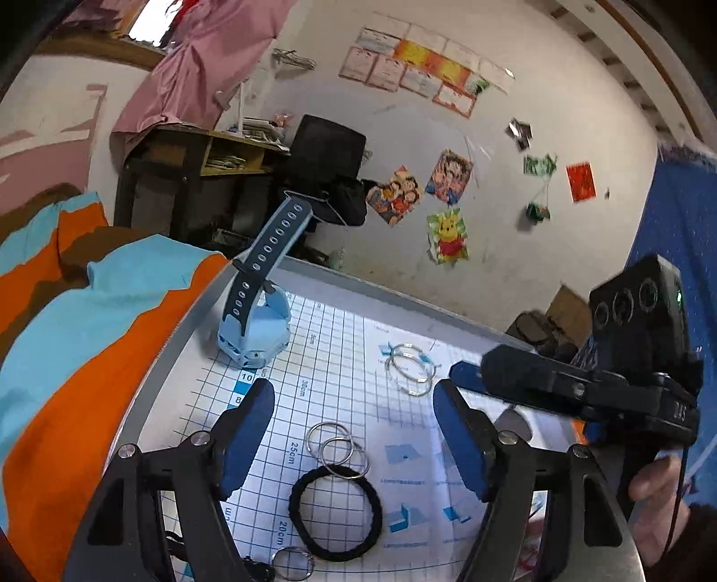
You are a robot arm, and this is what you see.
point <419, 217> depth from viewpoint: 1.80 m
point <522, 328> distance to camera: 1.13 m
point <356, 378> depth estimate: 0.20 m
